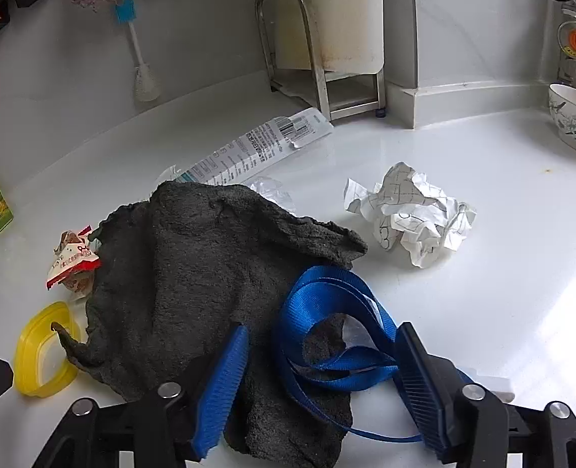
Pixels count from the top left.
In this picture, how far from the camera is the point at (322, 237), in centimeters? 14.8
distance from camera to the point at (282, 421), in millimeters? 104
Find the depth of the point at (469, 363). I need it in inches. 4.8
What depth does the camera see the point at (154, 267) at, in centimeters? 14.8
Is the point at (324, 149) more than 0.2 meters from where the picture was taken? yes
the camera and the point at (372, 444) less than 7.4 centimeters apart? no
